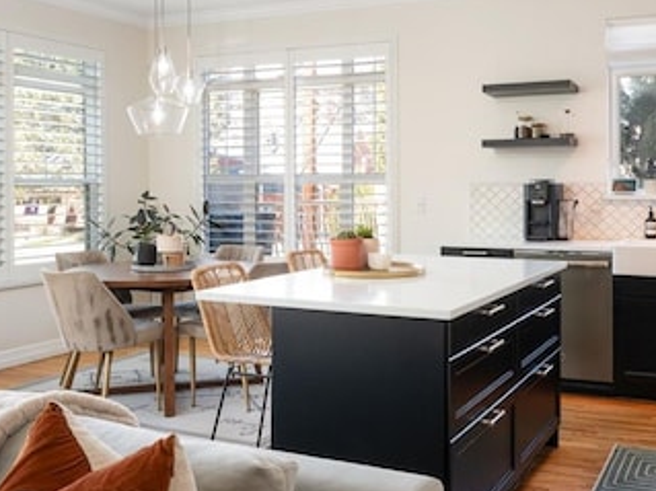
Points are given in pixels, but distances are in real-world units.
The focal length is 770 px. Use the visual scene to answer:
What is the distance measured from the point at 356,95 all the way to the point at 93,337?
2789mm

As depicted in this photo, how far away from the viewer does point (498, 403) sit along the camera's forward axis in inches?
114

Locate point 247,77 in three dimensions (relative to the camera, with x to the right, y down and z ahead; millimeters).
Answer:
(-673, -1440, 6535)

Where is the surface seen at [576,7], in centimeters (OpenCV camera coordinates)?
(174, -167, 513)

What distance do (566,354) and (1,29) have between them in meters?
4.51

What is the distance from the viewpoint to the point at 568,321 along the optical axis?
473cm

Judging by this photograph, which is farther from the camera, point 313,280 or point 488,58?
point 488,58

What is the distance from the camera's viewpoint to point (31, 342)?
238 inches

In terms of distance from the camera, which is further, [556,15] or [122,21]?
[122,21]

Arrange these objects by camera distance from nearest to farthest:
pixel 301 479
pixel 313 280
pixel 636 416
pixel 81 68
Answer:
pixel 301 479
pixel 313 280
pixel 636 416
pixel 81 68

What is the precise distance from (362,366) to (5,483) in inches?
55.3

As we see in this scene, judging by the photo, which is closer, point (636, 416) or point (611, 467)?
point (611, 467)

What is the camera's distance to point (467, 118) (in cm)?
560

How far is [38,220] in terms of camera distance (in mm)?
6065

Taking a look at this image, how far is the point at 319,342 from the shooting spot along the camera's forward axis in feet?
8.66

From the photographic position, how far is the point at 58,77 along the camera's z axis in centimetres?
610

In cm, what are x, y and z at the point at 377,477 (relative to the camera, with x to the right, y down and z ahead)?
(10, 46, 158)

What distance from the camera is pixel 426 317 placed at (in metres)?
2.40

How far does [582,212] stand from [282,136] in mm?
2549

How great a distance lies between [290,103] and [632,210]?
285 centimetres

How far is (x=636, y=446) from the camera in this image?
378 centimetres

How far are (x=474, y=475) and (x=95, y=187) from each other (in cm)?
469

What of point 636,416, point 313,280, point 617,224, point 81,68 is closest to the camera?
point 313,280
